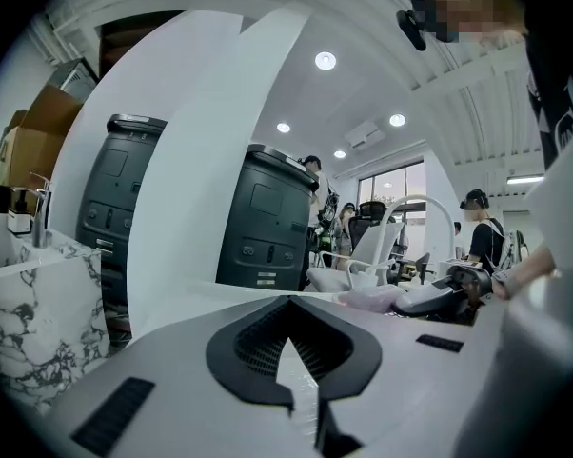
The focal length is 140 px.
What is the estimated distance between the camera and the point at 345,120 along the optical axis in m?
4.152

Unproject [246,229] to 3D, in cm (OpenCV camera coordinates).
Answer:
(-17.5, 0.5, 62.1)

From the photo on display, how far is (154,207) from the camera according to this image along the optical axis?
242 millimetres

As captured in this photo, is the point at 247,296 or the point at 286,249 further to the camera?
the point at 286,249

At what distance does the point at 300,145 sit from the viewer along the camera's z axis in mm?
5821

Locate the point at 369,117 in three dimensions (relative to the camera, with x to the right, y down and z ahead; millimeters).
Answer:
(2895, -3843, 3734)

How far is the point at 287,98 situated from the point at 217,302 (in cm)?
553.2

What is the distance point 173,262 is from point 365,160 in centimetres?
748.1

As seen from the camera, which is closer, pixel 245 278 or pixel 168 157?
pixel 168 157

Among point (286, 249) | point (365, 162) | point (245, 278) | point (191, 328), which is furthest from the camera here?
point (365, 162)

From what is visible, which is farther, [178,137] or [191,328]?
[178,137]

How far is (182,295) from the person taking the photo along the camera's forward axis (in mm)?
239

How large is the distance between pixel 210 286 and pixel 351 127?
6273mm

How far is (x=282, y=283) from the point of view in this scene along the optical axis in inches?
29.14

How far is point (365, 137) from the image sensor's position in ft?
15.075

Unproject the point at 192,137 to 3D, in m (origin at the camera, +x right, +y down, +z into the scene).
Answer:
(-0.221, -0.213, 0.264)

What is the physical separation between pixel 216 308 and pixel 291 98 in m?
5.525

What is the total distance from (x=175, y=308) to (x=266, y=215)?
524 mm

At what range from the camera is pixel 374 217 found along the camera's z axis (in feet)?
4.111

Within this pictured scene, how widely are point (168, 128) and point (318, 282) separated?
964 mm

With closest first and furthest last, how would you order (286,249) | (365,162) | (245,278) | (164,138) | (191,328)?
1. (191,328)
2. (164,138)
3. (245,278)
4. (286,249)
5. (365,162)

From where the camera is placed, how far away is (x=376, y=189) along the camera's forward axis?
622.2 cm

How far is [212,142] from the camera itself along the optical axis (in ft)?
0.950
